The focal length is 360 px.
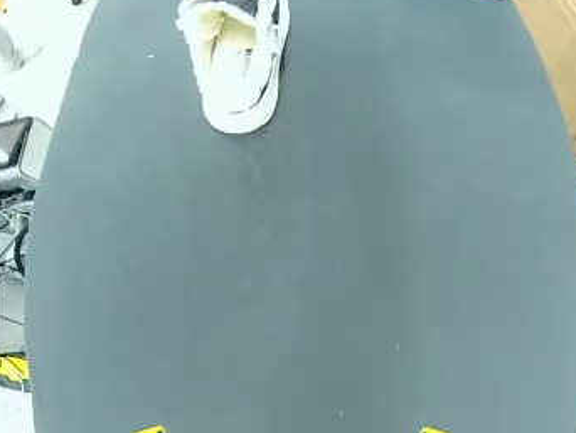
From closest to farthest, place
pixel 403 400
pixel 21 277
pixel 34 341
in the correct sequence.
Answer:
pixel 403 400
pixel 34 341
pixel 21 277

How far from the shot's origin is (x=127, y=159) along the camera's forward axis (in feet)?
1.211

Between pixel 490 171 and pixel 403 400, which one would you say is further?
pixel 490 171

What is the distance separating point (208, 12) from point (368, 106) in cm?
20.1

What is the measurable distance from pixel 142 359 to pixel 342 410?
0.661ft

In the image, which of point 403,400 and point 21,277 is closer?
point 403,400

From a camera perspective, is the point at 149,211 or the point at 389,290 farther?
the point at 149,211

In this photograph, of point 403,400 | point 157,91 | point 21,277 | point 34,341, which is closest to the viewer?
point 403,400

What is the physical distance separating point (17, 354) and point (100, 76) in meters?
1.010

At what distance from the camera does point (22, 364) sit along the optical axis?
94.0cm

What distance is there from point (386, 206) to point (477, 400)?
217 mm

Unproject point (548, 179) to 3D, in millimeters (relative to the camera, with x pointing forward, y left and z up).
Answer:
(352, -316, 66)

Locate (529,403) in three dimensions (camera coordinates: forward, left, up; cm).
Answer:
(27.6, -26.6, -18.3)

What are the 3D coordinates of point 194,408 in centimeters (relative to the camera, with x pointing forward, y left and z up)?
(29.0, 9.0, -17.8)

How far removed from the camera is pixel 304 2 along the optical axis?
431 millimetres

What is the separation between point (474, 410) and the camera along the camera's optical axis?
0.279 metres

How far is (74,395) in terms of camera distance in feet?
0.969

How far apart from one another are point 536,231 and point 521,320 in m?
0.105

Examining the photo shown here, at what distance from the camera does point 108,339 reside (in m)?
0.312

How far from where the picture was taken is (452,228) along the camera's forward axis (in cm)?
33.4

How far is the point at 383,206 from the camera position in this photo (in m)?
0.342

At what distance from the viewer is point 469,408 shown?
0.280 metres

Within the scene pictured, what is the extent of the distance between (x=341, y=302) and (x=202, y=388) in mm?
154
